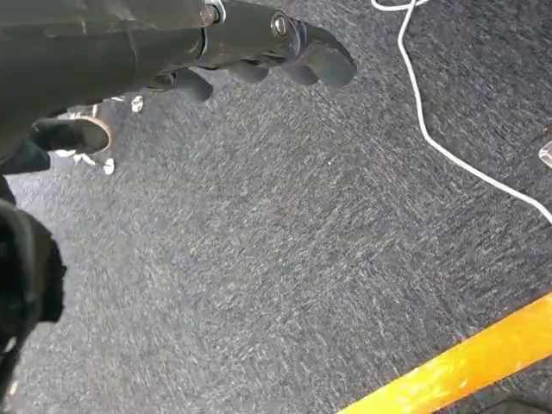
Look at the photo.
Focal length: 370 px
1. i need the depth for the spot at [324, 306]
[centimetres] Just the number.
63.8
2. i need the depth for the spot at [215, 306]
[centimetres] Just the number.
78.2
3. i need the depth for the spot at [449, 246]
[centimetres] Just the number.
53.7
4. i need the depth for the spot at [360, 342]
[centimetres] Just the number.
59.7
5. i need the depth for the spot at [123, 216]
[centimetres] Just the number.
99.2
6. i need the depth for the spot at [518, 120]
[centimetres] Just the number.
50.7
